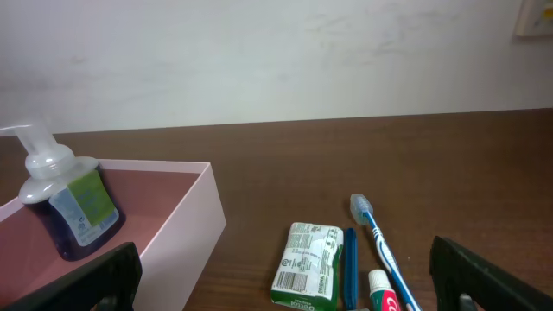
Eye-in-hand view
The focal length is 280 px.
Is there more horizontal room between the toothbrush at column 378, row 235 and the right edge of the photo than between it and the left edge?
no
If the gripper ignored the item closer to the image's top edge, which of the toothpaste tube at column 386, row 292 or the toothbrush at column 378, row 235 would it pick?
the toothpaste tube
